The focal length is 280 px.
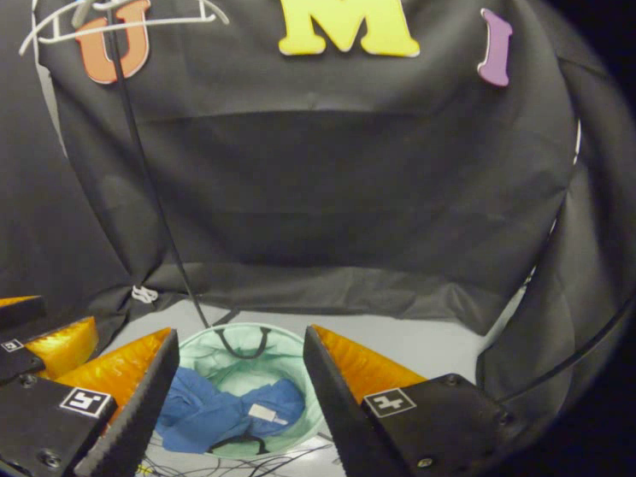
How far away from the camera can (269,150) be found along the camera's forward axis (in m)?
0.577

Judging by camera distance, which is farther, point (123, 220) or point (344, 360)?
point (123, 220)

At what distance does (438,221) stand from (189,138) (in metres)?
0.686

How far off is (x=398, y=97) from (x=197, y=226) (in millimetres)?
634

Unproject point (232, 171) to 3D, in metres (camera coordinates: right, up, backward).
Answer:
(-0.195, 0.180, -0.607)

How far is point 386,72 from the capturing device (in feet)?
1.498

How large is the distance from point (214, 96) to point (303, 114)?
197mm

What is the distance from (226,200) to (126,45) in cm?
49.9

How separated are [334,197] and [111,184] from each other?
0.595m

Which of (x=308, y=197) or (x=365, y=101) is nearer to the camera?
(x=365, y=101)

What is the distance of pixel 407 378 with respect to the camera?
10.4 centimetres

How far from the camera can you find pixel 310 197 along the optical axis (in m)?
0.667

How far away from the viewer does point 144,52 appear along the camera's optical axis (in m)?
0.359

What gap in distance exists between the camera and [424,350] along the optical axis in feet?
1.867

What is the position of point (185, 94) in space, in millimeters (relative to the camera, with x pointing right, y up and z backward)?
(-267, 361, -472)

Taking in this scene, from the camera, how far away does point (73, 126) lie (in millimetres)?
393

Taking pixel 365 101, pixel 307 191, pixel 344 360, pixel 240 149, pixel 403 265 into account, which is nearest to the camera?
pixel 344 360

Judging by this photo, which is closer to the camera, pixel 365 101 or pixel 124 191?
pixel 365 101

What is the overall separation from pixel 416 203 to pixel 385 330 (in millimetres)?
363

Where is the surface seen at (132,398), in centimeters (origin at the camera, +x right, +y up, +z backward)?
(-6.0, -6.8, -6.6)

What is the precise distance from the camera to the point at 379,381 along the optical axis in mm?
102

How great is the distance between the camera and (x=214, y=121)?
1.709ft

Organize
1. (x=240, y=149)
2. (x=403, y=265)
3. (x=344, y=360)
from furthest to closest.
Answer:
(x=403, y=265)
(x=240, y=149)
(x=344, y=360)
